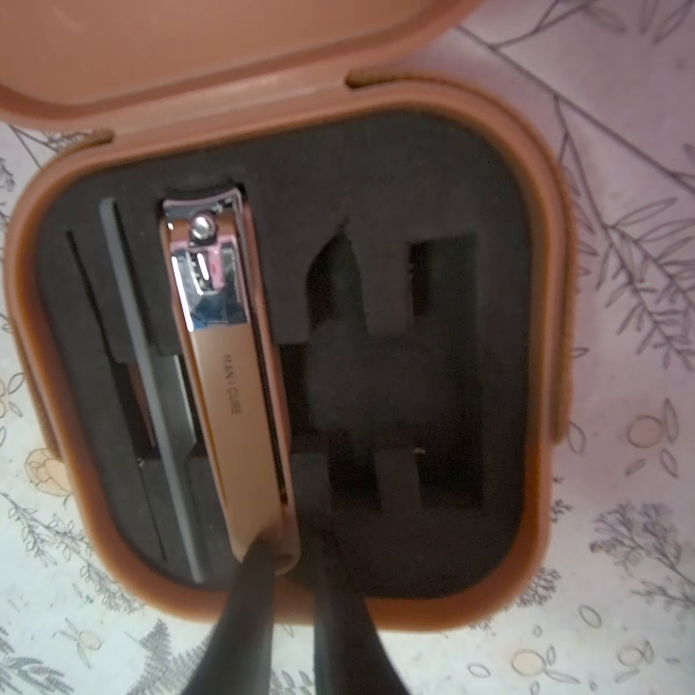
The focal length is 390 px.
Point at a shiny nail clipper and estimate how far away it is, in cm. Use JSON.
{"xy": [207, 230], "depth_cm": 7.4}
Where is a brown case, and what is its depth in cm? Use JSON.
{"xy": [199, 76], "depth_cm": 6.6}
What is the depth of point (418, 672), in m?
0.121
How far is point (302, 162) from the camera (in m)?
0.070
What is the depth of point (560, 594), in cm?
10.5
